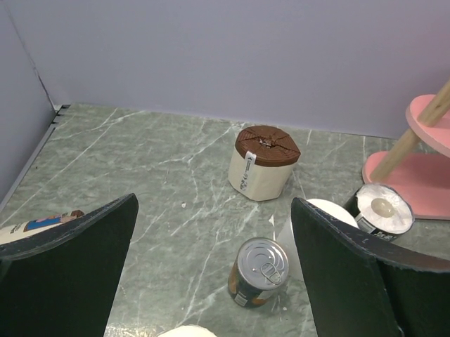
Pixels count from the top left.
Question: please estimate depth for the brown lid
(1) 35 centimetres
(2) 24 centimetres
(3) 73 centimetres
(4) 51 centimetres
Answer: 4

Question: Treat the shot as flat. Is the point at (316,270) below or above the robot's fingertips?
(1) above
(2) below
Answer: 2

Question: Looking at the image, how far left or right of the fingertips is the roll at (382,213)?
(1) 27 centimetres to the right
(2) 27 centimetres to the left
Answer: 1

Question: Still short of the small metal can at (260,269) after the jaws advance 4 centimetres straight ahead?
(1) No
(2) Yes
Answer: 2

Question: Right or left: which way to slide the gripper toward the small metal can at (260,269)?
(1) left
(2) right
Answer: 2

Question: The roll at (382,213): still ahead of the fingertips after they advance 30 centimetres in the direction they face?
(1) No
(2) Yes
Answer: 1

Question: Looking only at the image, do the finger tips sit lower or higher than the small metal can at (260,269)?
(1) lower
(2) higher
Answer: 2

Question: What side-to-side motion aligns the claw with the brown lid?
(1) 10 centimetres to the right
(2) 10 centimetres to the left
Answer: 1

